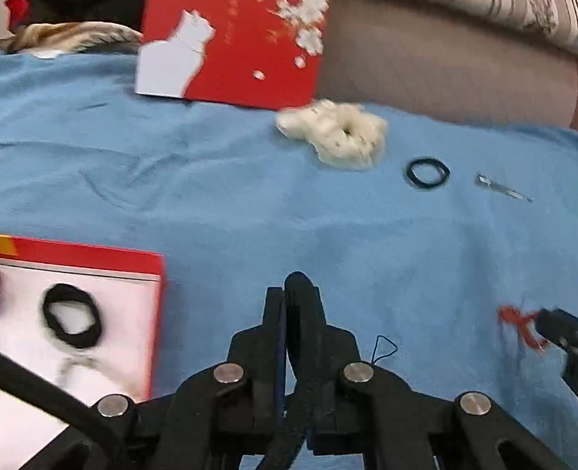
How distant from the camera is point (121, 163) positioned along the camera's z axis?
337 mm

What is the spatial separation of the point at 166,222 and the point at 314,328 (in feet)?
0.73

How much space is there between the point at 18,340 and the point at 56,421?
63mm

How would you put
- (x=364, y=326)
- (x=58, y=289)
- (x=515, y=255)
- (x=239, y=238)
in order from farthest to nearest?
1. (x=515, y=255)
2. (x=239, y=238)
3. (x=364, y=326)
4. (x=58, y=289)

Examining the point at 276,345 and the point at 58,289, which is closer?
the point at 276,345

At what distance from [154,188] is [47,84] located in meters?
0.29

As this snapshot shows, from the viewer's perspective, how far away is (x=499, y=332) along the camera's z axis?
26.2 cm

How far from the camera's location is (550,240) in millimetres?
349

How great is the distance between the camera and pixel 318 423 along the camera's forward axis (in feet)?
0.23

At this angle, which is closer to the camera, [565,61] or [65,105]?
[65,105]

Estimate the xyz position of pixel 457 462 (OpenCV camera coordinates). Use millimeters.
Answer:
(33, 46, 59)

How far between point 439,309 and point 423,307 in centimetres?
1.4

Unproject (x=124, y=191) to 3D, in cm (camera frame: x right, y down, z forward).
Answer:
(-14.8, -3.7, 31.2)

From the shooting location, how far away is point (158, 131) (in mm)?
383

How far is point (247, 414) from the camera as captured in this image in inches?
2.84

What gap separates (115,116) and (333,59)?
0.32 m

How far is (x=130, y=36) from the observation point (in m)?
0.49

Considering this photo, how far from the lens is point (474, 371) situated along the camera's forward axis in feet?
0.77

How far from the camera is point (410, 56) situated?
0.51m

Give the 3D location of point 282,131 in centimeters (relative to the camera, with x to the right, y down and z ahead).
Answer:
(-0.7, -11.3, 39.9)

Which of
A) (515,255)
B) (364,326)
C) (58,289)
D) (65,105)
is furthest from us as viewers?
(65,105)

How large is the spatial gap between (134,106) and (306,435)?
17.63 inches
